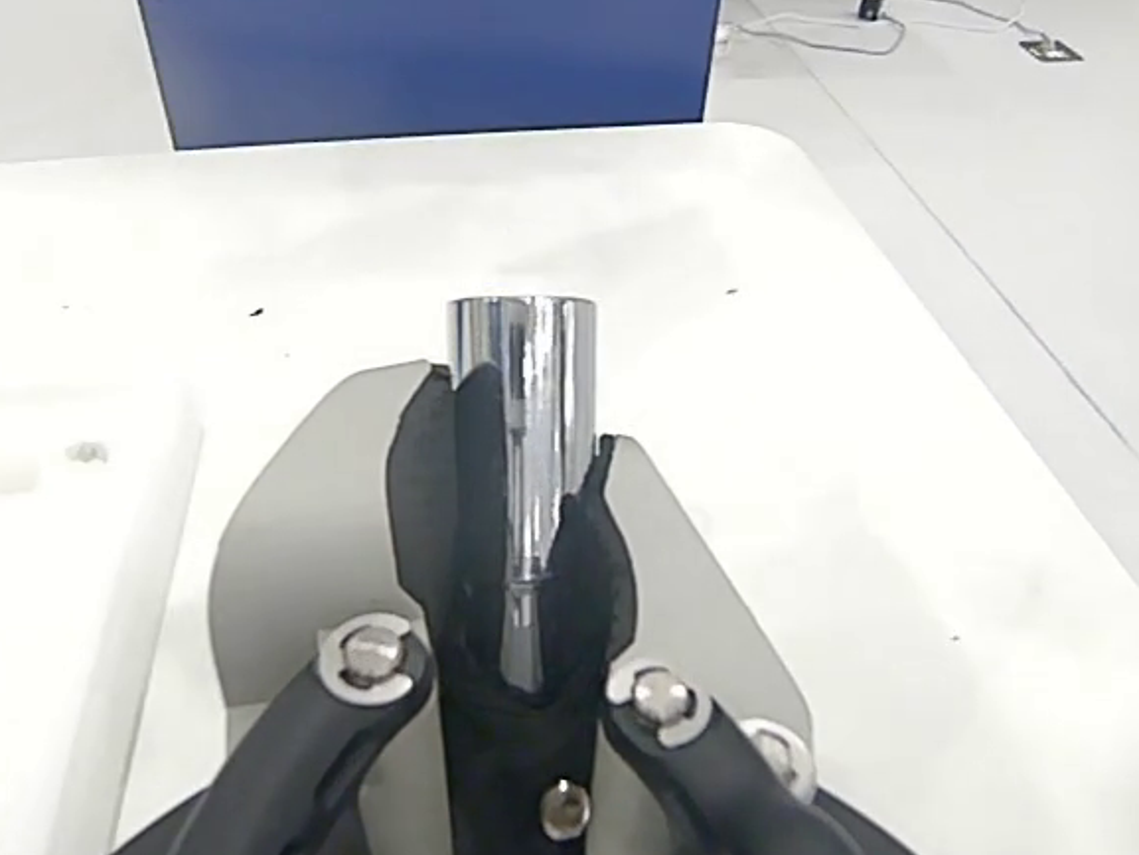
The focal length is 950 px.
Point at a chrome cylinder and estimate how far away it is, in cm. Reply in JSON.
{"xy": [526, 429], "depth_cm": 11.0}
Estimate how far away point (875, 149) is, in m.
1.957
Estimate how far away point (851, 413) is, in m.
0.445
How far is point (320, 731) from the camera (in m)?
0.083
